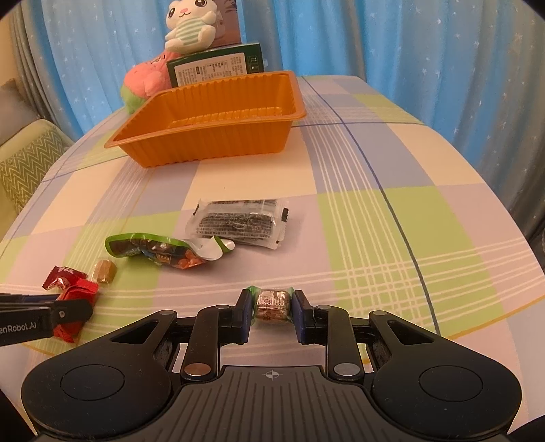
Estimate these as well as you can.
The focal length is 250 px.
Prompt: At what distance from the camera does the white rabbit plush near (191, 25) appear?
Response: 38.6 cm

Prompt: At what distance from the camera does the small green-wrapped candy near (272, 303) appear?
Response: 12.8 cm

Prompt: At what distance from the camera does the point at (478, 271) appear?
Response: 17.1 cm

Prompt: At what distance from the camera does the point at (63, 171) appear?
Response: 40.2 cm

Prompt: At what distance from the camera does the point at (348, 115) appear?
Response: 39.8 cm

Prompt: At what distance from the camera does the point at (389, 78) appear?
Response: 66.7 cm

